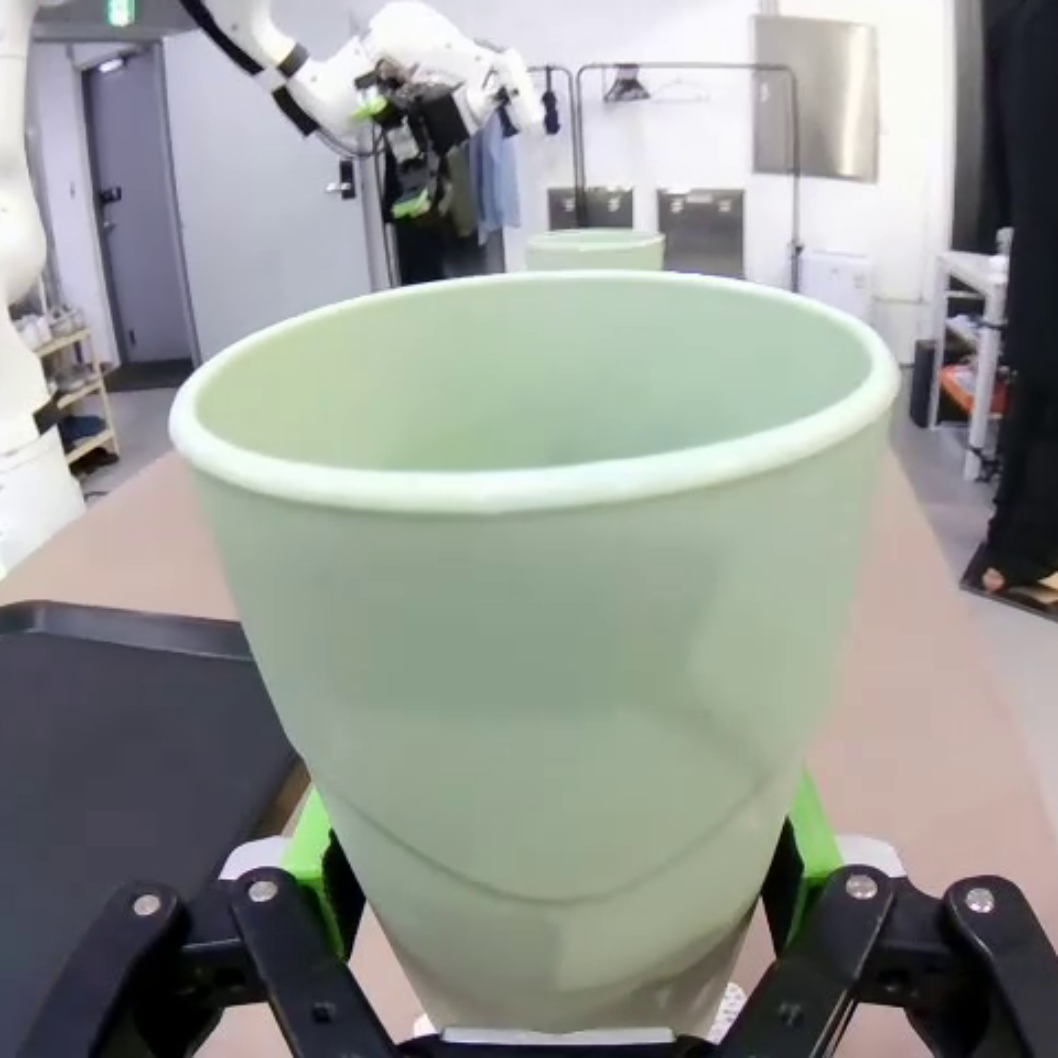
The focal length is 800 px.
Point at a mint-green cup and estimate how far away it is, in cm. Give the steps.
Pixel: (580, 247)
Opposite edges: (527, 249), (664, 249)
Size in pixels = 664 - 527 = 137 px
Real size ≈ 8.1 cm
Distance = focal length * real size / size in pixels = 800 * 8.1 / 137 = 47.3 cm
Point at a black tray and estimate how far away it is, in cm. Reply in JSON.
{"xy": [62, 754], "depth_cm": 29.8}
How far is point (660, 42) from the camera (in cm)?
319.7
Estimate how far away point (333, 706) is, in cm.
7.3
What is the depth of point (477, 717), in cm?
6.7
